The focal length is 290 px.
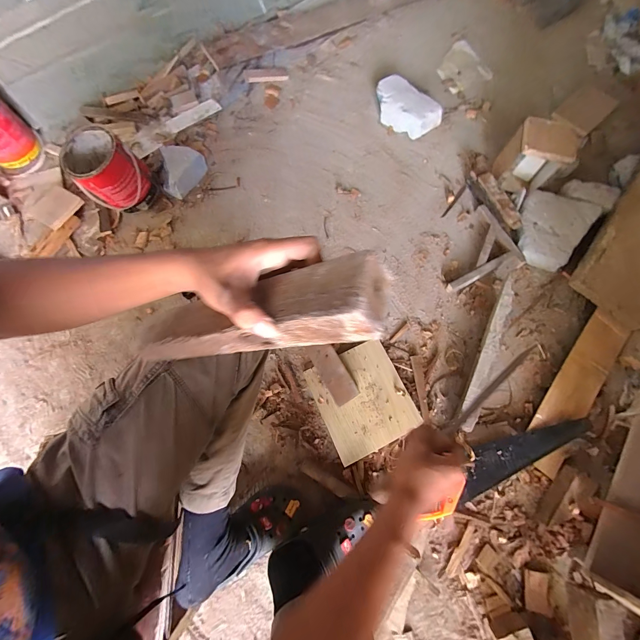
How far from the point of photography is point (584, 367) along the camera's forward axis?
71.6 centimetres

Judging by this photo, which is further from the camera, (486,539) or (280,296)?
(486,539)

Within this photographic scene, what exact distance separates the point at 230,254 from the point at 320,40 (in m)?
1.24

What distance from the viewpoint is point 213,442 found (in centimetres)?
47.3

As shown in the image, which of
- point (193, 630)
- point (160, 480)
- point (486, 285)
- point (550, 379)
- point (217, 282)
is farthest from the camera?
point (486, 285)

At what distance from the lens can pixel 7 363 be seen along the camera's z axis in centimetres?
73.8

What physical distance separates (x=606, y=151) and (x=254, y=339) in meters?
1.27

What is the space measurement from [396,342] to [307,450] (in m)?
0.34

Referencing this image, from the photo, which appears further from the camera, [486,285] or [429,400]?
[486,285]

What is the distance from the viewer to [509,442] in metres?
0.65

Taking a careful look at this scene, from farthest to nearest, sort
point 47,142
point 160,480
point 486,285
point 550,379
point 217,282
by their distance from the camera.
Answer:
point 47,142 → point 486,285 → point 550,379 → point 160,480 → point 217,282

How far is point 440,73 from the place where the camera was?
101.0cm

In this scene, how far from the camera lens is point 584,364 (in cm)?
71.8

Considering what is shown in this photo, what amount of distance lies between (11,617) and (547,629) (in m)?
0.82

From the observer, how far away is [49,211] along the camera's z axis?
0.85 metres

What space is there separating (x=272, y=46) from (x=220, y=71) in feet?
0.66

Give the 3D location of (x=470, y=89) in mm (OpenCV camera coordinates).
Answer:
(508, -778, 994)

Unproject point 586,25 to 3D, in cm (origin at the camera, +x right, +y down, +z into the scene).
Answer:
(98.9, -109.2, 108.8)

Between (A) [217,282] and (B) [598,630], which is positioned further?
(B) [598,630]

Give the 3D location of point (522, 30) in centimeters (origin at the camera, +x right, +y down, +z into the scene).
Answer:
(75.0, -107.3, 108.9)

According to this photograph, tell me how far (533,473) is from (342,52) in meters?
1.44

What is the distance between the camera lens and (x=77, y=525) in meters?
0.34

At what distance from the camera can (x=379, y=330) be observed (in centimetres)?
21.6
